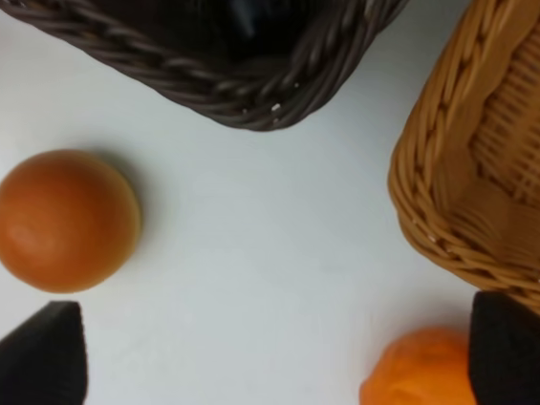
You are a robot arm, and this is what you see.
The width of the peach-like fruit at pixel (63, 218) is 0.064 m.
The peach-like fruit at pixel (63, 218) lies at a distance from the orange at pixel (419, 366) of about 0.158 m.
